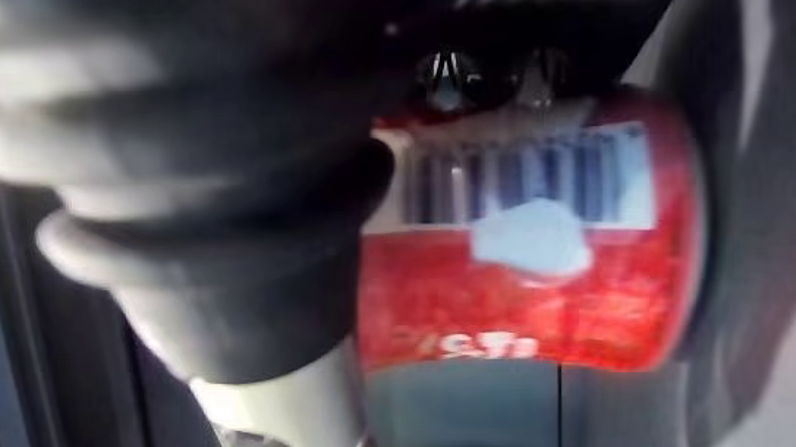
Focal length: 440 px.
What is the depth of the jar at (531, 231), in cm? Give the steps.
Physical span ≈ 5.2 cm
Edges: (531, 106), (532, 358)
Span in the image = √((532 − 531)² + (358 − 106)²) = 252 px
Distance = focal length × physical span / span in the image = 440 × 5.2 / 252 = 9.1 cm
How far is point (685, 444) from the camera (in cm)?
9.9
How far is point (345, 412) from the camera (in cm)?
8.0
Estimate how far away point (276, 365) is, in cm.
7.0
